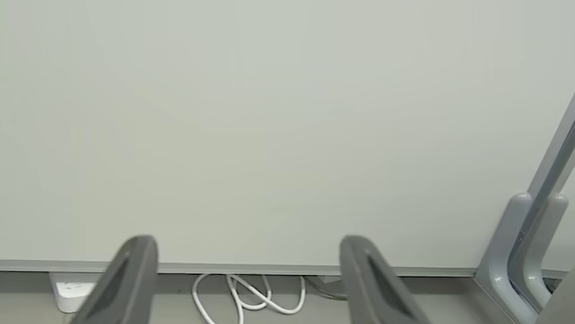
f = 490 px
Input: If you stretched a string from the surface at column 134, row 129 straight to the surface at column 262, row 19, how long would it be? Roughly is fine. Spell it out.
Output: Twenty-two centimetres.
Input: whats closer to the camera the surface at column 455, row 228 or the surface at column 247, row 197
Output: The surface at column 247, row 197.
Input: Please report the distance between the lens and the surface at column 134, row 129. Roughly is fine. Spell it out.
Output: Sixty-four centimetres.
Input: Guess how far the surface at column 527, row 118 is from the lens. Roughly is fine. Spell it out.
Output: Seventy-seven centimetres.
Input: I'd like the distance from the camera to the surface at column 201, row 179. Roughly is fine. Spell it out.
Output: Seventy centimetres.
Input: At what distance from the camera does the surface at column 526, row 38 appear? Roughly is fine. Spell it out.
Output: Seventy-one centimetres.
